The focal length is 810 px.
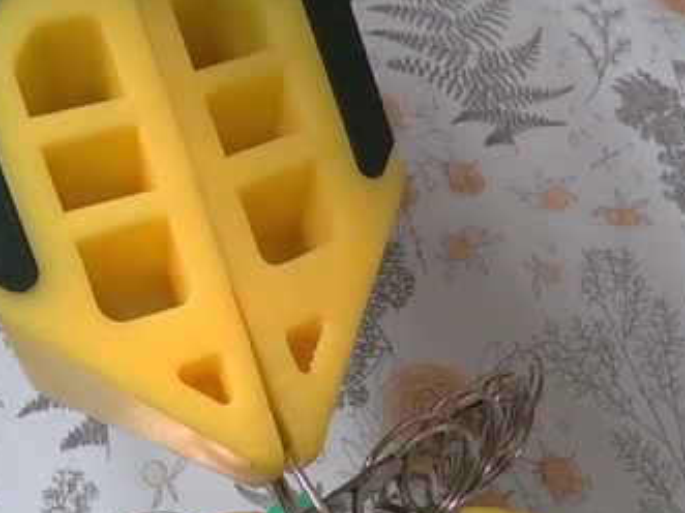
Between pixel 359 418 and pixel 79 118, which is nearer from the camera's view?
pixel 79 118

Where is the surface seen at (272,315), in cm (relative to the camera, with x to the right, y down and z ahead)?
(-0.8, 0.7, 9.5)

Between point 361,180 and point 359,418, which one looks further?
point 359,418

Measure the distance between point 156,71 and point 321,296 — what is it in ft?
0.106

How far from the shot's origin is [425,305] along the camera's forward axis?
33.4 centimetres

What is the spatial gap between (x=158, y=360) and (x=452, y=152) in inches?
12.05

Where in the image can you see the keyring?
(470, 439)

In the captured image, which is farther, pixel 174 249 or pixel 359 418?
pixel 359 418

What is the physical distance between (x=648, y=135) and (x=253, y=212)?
361 mm

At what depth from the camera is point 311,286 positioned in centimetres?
9.7

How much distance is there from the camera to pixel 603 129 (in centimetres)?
40.9

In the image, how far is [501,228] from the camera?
363 millimetres

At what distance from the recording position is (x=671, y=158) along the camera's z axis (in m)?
0.408

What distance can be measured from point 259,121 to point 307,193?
0.43 inches

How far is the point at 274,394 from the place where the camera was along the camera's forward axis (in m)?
0.094

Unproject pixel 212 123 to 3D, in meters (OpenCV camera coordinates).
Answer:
(-0.015, -0.016, 0.094)

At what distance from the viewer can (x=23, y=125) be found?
3.39 inches

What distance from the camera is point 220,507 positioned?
0.909 ft
